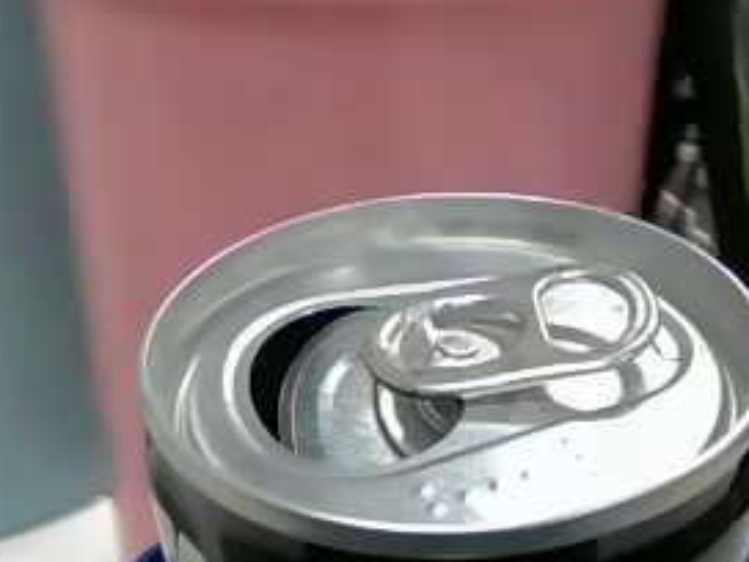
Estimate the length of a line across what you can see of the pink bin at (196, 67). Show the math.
Real size ~ 14.0 cm
Edge pixels: (72, 224), (644, 122)
Size in pixels = sqrt((644 - 72)**2 + (224 - 122)**2) = 581 px
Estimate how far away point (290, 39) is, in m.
0.206
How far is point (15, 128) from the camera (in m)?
0.323
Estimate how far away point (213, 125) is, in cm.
21.7
